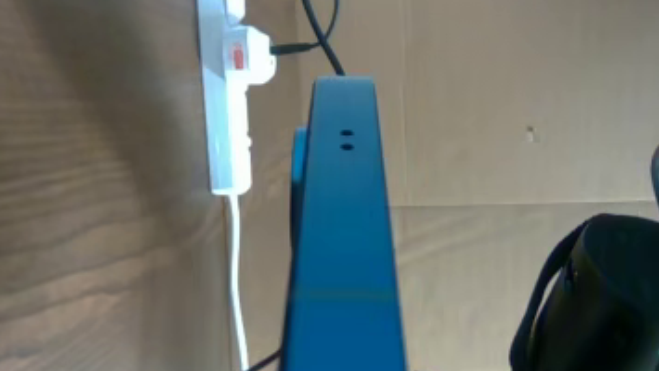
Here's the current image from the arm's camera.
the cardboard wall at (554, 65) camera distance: 92.5 cm.
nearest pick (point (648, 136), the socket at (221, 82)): The socket at (221, 82).
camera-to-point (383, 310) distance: 8.2 cm.
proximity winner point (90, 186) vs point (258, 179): Point (90, 186).
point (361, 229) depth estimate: 9.6 cm.
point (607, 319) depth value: 20.0 cm.
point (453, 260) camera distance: 101.2 cm.
